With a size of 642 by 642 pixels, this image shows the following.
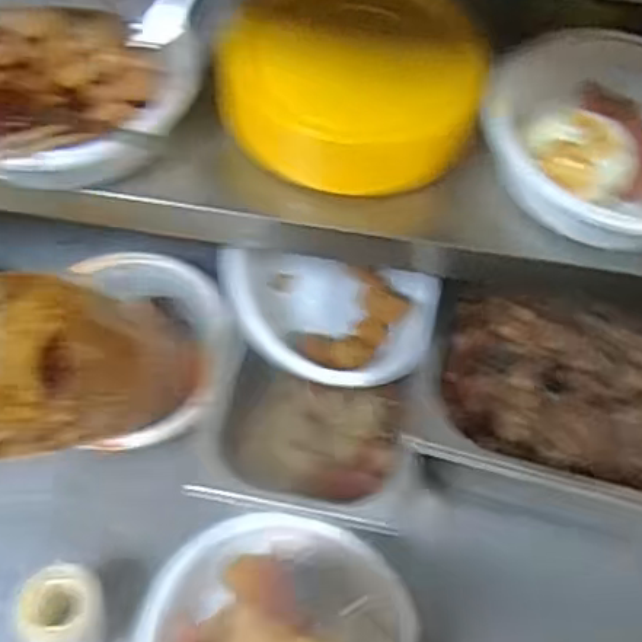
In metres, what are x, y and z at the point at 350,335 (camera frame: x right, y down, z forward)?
(0.024, 0.011, 0.687)

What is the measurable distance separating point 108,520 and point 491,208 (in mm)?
425

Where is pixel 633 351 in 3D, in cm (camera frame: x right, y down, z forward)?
(28.8, 2.8, 77.9)

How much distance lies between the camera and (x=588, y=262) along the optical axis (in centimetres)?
56.0

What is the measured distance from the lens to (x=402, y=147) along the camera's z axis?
55.8 centimetres

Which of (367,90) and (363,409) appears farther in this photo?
(363,409)

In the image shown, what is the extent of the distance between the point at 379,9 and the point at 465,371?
0.335 m

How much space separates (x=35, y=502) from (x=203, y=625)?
0.228m

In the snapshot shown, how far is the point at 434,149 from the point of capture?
0.555 m

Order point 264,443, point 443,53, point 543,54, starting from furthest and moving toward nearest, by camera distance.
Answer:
point 264,443, point 543,54, point 443,53

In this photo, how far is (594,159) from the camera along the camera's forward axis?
1.820 ft

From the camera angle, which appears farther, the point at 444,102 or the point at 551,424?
the point at 551,424

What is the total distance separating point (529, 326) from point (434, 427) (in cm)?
21.5

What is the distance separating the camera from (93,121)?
543 mm

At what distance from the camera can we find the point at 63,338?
0.652 metres

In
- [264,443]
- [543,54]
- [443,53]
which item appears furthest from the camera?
[264,443]

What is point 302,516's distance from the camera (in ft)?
2.016

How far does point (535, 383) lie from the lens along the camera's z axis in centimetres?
74.5

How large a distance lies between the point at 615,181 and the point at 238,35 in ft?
0.875

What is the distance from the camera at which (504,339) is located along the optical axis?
0.760 metres

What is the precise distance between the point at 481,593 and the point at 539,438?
0.129m

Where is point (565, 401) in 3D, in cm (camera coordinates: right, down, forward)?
(20.8, 6.7, 72.5)

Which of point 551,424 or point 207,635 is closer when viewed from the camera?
point 207,635
